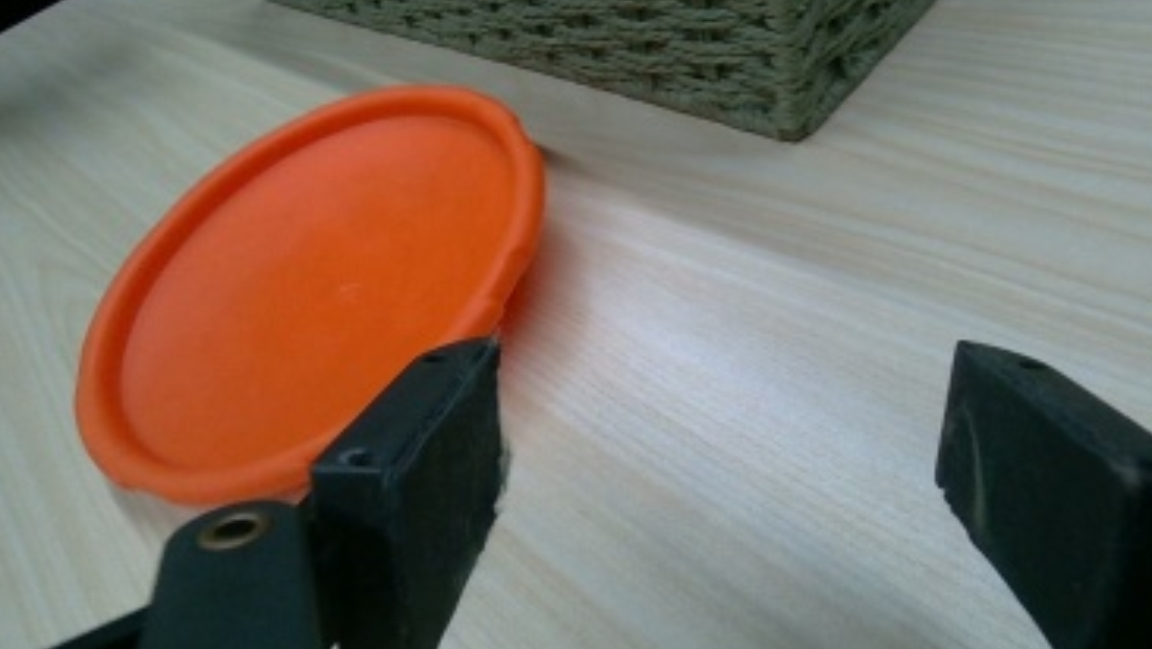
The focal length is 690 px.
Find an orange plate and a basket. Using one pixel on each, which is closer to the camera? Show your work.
Orange plate: pixel (338, 256), depth: about 22.5 cm
Basket: pixel (734, 39), depth: about 20.2 cm
Depths: 20.2 < 22.5
Answer: basket
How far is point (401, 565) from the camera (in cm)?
6.8
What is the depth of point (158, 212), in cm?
28.6
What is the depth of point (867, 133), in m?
0.21
